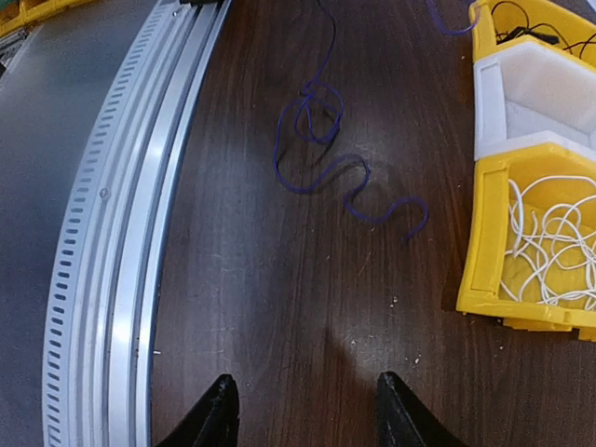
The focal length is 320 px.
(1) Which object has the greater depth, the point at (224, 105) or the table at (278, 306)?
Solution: The point at (224, 105).
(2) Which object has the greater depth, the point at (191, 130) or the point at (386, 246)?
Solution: The point at (191, 130).
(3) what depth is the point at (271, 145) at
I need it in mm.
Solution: 269 mm.
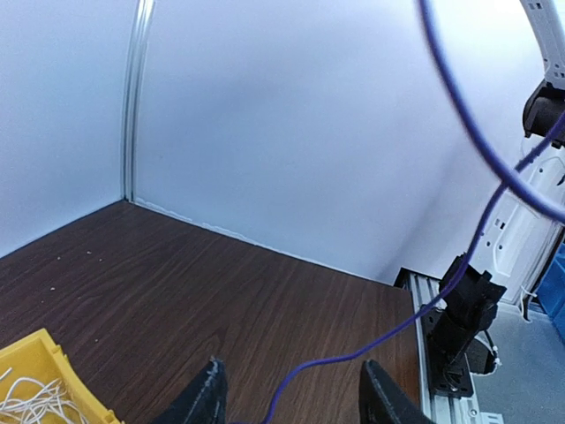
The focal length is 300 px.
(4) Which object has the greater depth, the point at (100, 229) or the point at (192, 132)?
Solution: The point at (192, 132).
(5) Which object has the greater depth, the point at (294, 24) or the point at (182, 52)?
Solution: The point at (182, 52).
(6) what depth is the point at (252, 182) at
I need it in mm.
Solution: 622 mm.
